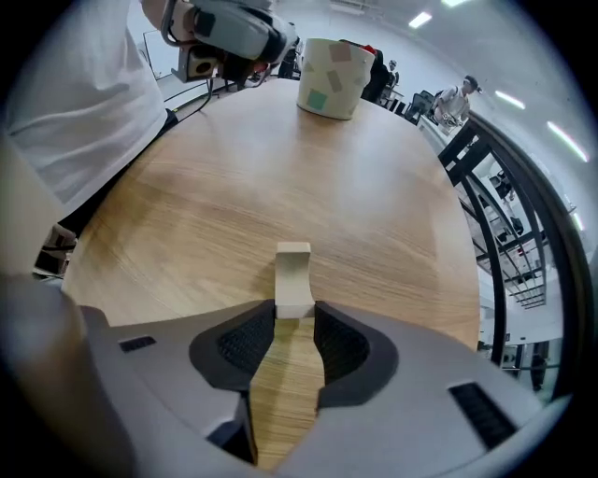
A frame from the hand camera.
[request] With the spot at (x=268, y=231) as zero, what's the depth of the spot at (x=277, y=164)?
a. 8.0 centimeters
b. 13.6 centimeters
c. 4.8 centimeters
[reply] c
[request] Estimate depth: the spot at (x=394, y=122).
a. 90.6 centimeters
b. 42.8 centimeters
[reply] b
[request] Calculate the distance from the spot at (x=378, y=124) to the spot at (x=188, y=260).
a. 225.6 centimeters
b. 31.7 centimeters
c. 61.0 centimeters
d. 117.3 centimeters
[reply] c
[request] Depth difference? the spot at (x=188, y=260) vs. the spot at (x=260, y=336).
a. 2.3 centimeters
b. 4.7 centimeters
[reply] b
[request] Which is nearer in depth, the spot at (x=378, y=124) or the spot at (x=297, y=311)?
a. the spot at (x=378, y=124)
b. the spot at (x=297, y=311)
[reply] b
